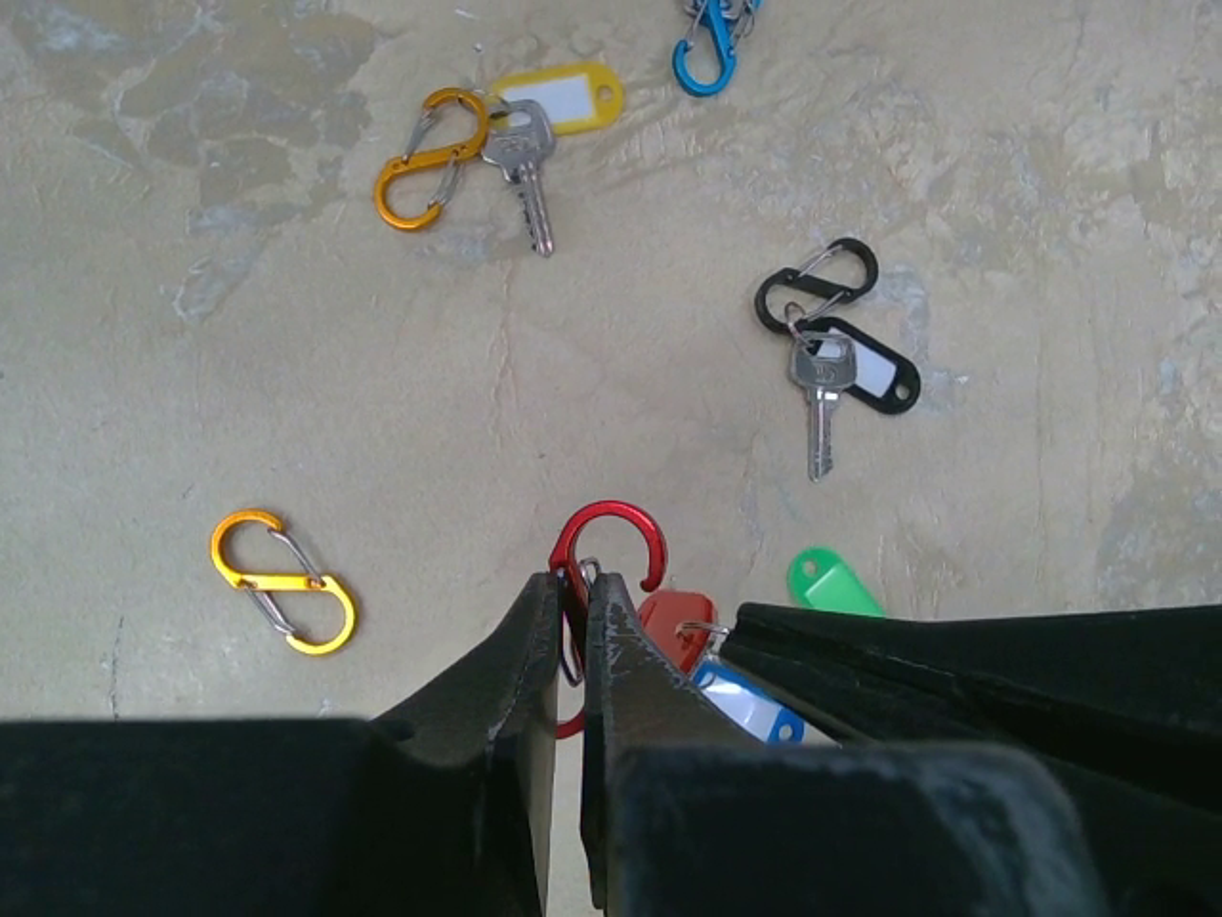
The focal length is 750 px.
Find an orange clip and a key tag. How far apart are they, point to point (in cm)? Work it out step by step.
Orange clip: at (464, 151), depth ≈ 24.3 cm
Key tag: at (579, 96), depth ≈ 25.6 cm
Offset across the image ≈ 4.5 cm
Depth offset = 25.6 - 24.3 = 1.3 cm
Straight-line distance = √(offset across the image² + depth offset²) = √(4.5² + 1.3²) = 4.7 cm
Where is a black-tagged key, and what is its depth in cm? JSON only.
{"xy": [888, 381], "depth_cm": 27.0}
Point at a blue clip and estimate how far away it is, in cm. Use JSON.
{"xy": [718, 27], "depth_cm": 26.4}
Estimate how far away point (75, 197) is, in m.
0.22
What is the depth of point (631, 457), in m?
0.25
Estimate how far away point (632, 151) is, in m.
0.26
